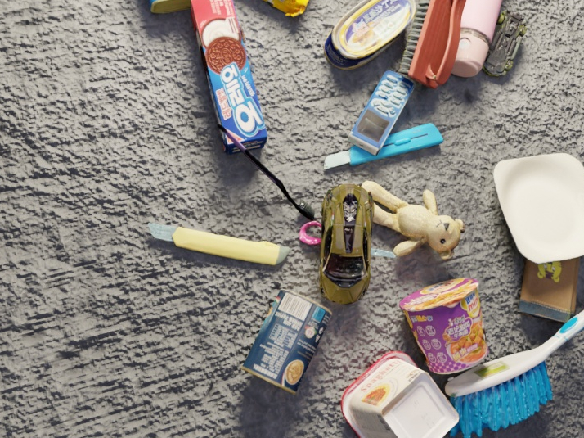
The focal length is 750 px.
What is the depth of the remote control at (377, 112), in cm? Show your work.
Edge pixels: (402, 74), (361, 149)
Real size across the line of sight ≈ 12.0 cm
Apparent size = sqrt((402 - 361)^2 + (149 - 74)^2) = 85 px
Depth = focal length * real size / apparent size = 750 * 12.0 / 85 = 105.9 cm
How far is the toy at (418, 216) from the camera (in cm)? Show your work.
Edge pixels: (361, 184), (451, 256)
Real size across the line of sight ≈ 15.9 cm
Apparent size = sqrt((451 - 361)^2 + (256 - 184)^2) = 115 px
Depth = focal length * real size / apparent size = 750 * 15.9 / 115 = 103.7 cm
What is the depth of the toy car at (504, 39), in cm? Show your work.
Edge pixels: (515, 14), (495, 77)
Real size across the line of sight ≈ 10.2 cm
Apparent size = sqrt((515 - 495)^2 + (77 - 14)^2) = 66 px
Depth = focal length * real size / apparent size = 750 * 10.2 / 66 = 115.9 cm
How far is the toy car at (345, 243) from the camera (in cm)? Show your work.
Edge pixels: (348, 183), (343, 304)
Real size across the line of sight ≈ 15.8 cm
Apparent size = sqrt((348 - 343)^2 + (304 - 183)^2) = 121 px
Depth = focal length * real size / apparent size = 750 * 15.8 / 121 = 97.9 cm
